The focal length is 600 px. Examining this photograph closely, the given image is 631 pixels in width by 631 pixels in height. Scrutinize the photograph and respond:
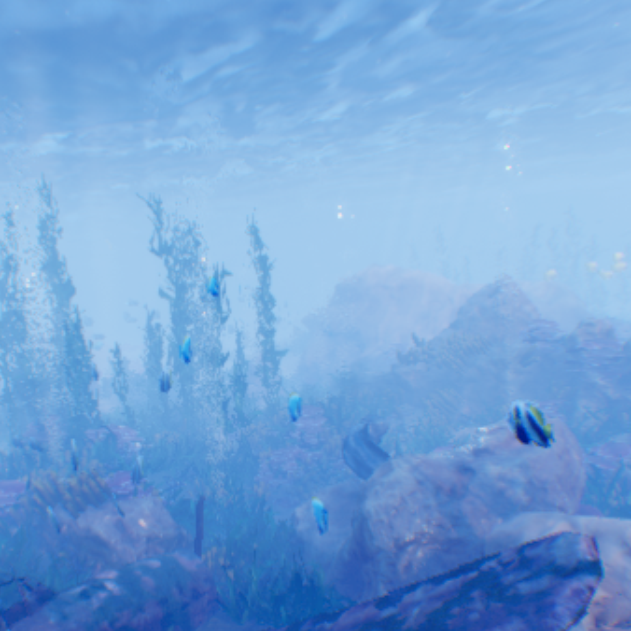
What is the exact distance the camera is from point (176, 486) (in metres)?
14.9

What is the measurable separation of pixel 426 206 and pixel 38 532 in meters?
71.5

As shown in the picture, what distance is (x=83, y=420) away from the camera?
1640cm

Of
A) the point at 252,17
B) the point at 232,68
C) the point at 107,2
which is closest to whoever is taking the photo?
the point at 107,2

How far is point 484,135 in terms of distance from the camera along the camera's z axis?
39259mm

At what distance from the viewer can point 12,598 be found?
862 cm

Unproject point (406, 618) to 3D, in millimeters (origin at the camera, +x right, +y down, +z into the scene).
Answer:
(906, 3106, 5979)

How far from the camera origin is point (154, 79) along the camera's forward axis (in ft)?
70.3

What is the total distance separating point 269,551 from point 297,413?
16.5 feet

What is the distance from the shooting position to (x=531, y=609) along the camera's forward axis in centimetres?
515

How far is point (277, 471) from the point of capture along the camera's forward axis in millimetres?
16376

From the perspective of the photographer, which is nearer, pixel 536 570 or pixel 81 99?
pixel 536 570

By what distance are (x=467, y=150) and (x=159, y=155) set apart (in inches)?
837

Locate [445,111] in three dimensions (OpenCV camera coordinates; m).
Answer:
(5.95, -9.65, 31.98)

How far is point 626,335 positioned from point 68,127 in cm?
2436

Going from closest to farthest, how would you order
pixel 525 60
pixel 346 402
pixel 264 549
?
pixel 264 549, pixel 346 402, pixel 525 60

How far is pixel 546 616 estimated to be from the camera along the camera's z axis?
16.2 ft

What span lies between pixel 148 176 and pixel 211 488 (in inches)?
1097

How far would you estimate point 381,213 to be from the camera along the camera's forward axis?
8134cm

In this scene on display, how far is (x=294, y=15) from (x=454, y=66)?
9.02 meters

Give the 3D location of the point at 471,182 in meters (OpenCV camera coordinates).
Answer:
(13.76, -11.80, 60.36)

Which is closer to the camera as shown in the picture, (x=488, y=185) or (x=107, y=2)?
(x=107, y=2)

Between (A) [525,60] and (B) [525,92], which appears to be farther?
(B) [525,92]
